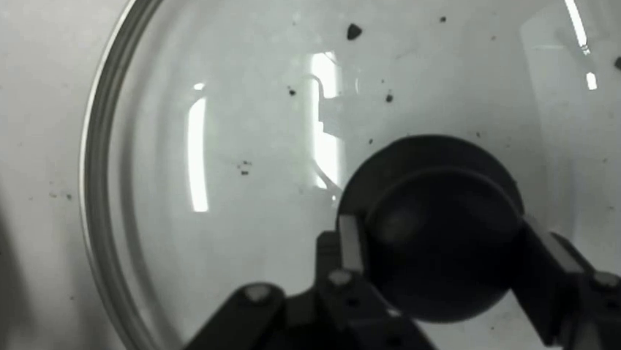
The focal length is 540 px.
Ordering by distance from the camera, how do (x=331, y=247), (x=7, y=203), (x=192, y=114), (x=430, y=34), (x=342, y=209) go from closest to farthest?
1. (x=331, y=247)
2. (x=342, y=209)
3. (x=430, y=34)
4. (x=192, y=114)
5. (x=7, y=203)

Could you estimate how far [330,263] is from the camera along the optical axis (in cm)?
14.0

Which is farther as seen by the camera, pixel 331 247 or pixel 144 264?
pixel 144 264

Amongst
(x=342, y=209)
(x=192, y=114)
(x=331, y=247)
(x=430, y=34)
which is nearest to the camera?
(x=331, y=247)

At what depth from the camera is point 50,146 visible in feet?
0.75

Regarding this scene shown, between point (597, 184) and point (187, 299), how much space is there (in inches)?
6.76

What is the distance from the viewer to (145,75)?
0.22 metres

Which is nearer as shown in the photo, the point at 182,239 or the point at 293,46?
the point at 293,46

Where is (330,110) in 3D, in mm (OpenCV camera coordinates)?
(8, -25, 207)

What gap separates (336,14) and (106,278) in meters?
0.14

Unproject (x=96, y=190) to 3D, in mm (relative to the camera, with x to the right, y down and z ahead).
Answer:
(-85, 6, 219)

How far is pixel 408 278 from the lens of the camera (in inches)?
6.02

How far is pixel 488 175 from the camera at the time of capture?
0.508 feet

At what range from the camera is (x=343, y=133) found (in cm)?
20.8

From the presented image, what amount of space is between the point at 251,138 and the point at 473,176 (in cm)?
9.5

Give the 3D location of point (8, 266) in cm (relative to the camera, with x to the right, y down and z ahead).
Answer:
(-13.3, 4.1, 24.4)

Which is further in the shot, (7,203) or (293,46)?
(7,203)

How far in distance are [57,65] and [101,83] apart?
0.03 metres

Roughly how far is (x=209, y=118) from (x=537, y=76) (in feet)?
0.41

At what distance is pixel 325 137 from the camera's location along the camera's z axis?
0.688ft

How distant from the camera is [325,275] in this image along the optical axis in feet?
0.42

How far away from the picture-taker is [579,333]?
0.11 m

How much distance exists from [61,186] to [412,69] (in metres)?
0.15
